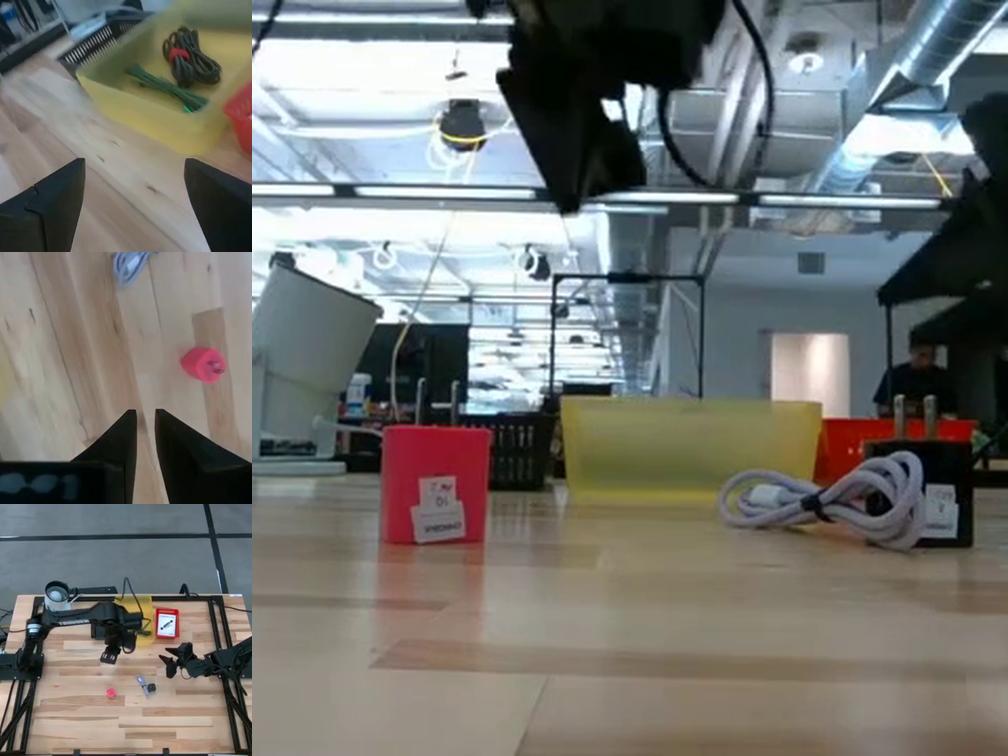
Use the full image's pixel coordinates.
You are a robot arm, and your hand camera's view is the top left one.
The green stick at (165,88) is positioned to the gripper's right.
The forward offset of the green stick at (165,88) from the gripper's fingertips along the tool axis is 20.1 cm.
